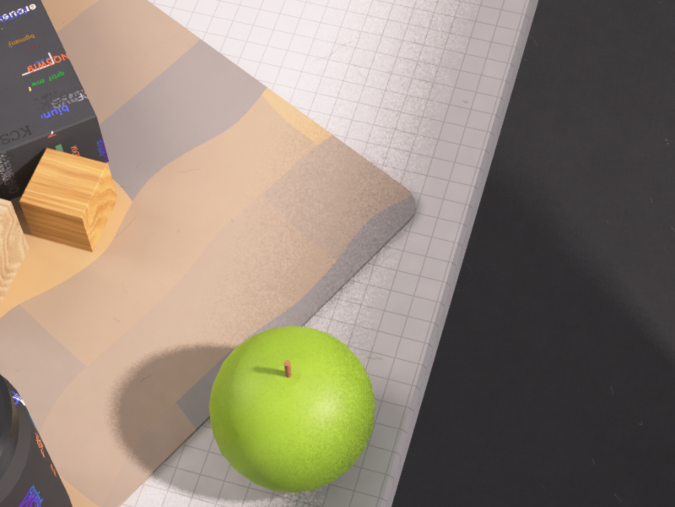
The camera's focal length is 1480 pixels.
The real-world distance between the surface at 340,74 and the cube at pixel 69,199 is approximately 152 mm.
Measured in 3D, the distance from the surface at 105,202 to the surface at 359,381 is 159 mm.
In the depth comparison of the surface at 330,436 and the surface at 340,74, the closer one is the surface at 330,436.
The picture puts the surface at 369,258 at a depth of 659 mm.
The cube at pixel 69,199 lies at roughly 643 mm from the camera.
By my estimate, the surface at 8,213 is 634 mm from the camera.
